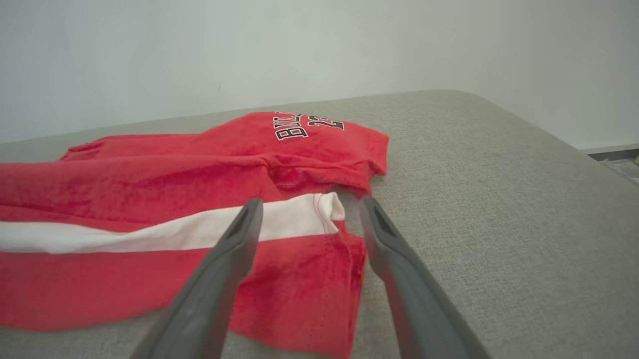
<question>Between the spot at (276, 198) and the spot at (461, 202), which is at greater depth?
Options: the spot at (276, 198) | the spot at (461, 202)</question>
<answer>the spot at (461, 202)</answer>
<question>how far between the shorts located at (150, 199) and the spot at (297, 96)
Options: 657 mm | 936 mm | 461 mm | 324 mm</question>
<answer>461 mm</answer>
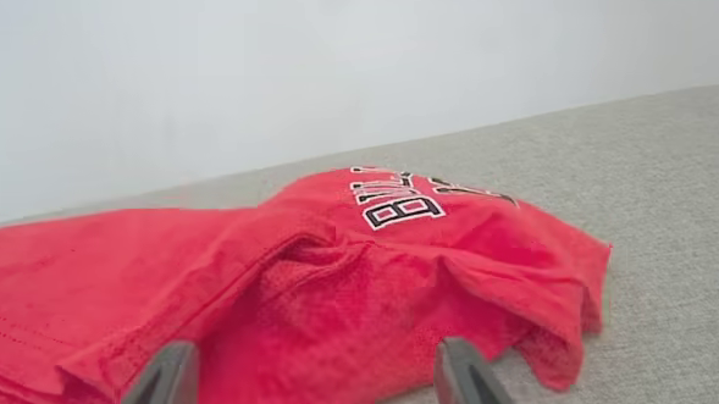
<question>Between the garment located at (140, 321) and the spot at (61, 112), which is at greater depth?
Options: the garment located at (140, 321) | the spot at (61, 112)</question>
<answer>the spot at (61, 112)</answer>
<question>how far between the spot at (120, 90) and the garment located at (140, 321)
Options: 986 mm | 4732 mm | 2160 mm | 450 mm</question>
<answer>450 mm</answer>
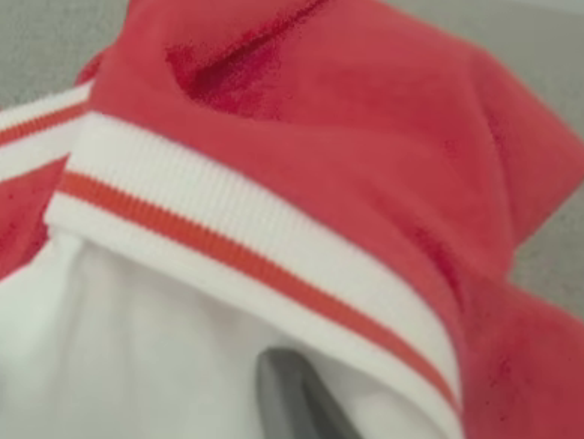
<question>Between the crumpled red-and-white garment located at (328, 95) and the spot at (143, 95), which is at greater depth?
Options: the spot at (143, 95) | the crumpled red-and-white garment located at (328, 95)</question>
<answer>the crumpled red-and-white garment located at (328, 95)</answer>
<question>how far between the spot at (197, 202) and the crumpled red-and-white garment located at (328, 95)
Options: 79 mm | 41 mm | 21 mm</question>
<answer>41 mm</answer>
